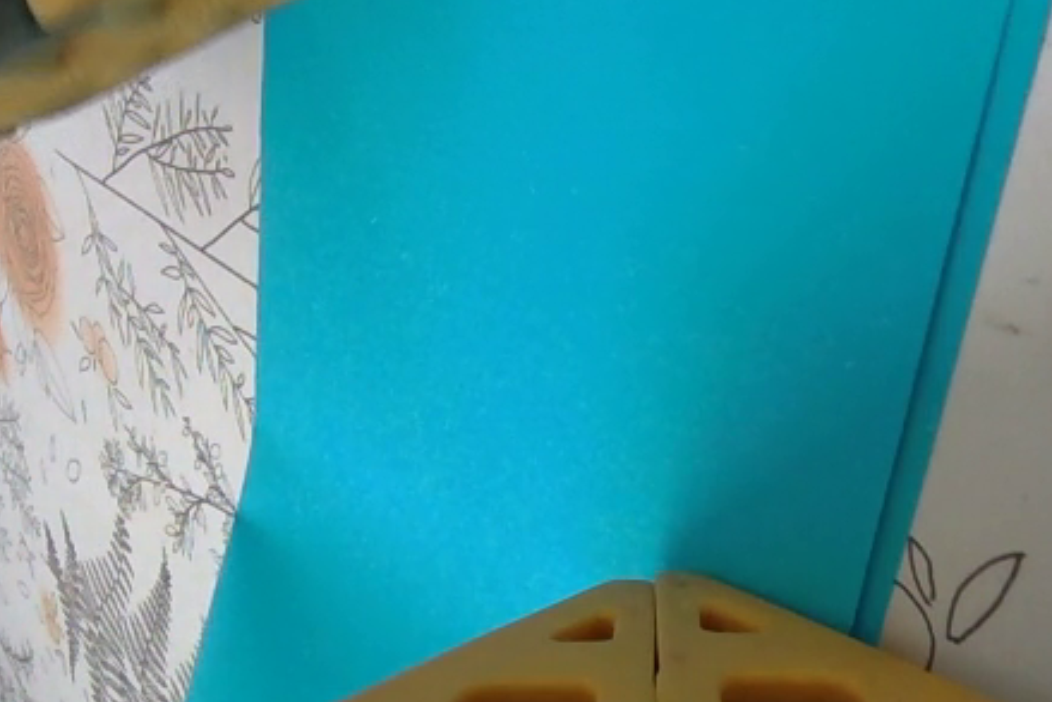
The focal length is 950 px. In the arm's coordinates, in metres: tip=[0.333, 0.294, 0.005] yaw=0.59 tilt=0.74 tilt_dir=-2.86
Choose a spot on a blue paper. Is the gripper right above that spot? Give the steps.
Blue paper: at (619, 144)
Going straight down, the gripper lands at: (669, 619)
Offset right in the picture ≈ -0.005 m
Offset up in the picture ≈ 0.047 m
Picture right, in the arm's axes = (cos(yaw), sin(yaw)) = (cos(0.59), sin(0.59)) = (0.831, 0.556)
Picture up, in the arm's axes = (-sin(yaw), cos(yaw)) = (-0.556, 0.831)
Move = offset right · picture right + offset up · picture up = -0.005 · (0.831, 0.556) + 0.047 · (-0.556, 0.831) = (-0.030, 0.036) m
Target = tip + move = (0.333, 0.294) + (-0.030, 0.036) = (0.303, 0.330) m
Length of the move = √((-0.030)² + 0.036²) = 0.047 m
Lined up (within 0.02 m)? 0.047 ≥ 0.02, so no
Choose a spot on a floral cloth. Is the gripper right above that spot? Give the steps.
Floral cloth: at (70, 259)
Going straight down, the gripper lands at: (669, 619)
Offset right in the picture ≈ -0.162 m
Offset up in the picture ≈ 0.013 m
Picture right, in the arm's axes = (cos(yaw), sin(yaw)) = (cos(0.59), sin(0.59)) = (0.831, 0.556)
Picture up, in the arm's axes = (-sin(yaw), cos(yaw)) = (-0.556, 0.831)
Move = offset right · picture right + offset up · picture up = -0.162 · (0.831, 0.556) + 0.013 · (-0.556, 0.831) = (-0.142, -0.079) m
Target = tip + move = (0.333, 0.294) + (-0.142, -0.079) = (0.191, 0.215) m
Length of the move = √((-0.142)² + (-0.079)²) = 0.162 m
Lined up (within 0.02 m)? 0.162 ≥ 0.02, so no
